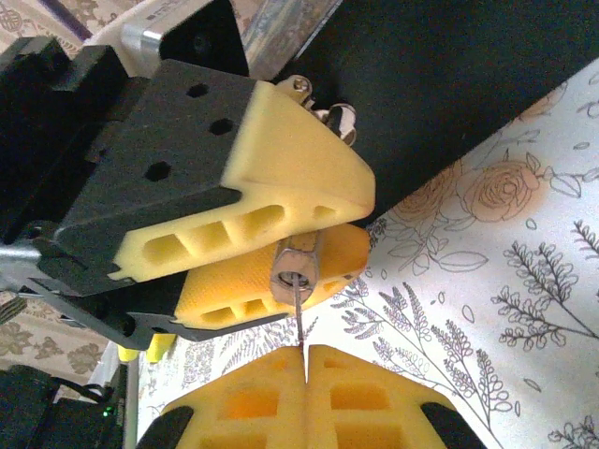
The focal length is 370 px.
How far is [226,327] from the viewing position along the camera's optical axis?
124 mm

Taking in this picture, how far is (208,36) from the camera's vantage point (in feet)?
0.48

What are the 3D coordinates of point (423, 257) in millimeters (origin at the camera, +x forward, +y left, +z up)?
(155, -51, -14)

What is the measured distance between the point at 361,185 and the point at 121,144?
57 millimetres

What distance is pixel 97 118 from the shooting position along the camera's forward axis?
10.0cm

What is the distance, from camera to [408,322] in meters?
0.15

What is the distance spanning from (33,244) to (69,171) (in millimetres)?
24

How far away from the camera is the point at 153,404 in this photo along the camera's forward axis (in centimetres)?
35.5

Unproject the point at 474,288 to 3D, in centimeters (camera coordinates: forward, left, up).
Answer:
(13.0, -6.1, -2.3)

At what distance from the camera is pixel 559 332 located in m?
0.10

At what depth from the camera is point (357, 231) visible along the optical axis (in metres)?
0.11

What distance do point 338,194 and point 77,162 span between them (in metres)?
0.07

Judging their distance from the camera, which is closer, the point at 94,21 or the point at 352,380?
the point at 352,380

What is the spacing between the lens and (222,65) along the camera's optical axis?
15.8 cm

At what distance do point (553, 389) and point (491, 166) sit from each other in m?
0.08

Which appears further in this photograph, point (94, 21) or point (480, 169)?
point (94, 21)

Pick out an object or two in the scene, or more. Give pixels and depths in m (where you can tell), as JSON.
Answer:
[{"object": "padlock", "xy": [296, 268], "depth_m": 0.090}, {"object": "key", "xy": [299, 323]}]
